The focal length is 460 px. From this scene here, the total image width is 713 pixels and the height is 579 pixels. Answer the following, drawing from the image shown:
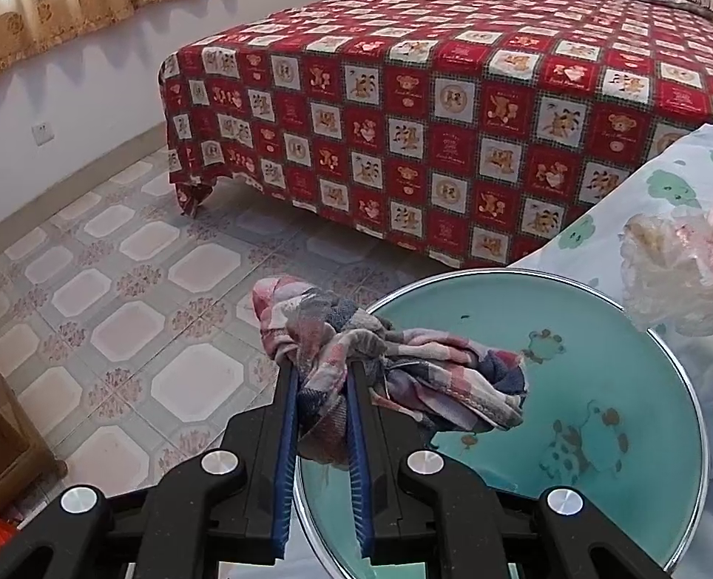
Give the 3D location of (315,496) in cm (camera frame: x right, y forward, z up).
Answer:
(-1.8, 19.9, -9.8)

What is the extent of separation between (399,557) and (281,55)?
996 millimetres

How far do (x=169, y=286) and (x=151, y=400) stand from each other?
1.303 ft

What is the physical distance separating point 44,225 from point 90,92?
617 mm

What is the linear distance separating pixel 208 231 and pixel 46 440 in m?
0.833

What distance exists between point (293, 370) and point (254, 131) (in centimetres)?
108.6

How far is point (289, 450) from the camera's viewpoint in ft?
0.275

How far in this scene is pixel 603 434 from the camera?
0.914ft

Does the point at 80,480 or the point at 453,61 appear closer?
the point at 453,61

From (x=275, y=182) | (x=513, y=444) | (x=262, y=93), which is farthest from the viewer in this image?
(x=275, y=182)

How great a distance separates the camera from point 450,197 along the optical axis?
34.57 inches

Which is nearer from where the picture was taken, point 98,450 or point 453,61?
point 453,61

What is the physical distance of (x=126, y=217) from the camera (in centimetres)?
155.3

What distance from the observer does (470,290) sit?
0.958ft

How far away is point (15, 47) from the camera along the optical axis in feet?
3.882

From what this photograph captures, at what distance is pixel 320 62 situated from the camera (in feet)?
2.754

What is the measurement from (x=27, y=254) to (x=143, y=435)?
109.6cm

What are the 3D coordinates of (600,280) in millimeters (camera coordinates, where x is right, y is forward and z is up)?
(190, 320, 5)

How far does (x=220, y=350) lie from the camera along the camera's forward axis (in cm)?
105.2

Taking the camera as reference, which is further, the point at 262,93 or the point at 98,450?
the point at 262,93

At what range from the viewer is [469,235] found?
0.909 meters

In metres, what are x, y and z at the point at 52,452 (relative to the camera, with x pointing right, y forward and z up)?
(-0.637, 0.770, -0.360)

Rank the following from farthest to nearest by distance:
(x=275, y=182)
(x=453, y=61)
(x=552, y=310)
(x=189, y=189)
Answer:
(x=189, y=189), (x=275, y=182), (x=453, y=61), (x=552, y=310)
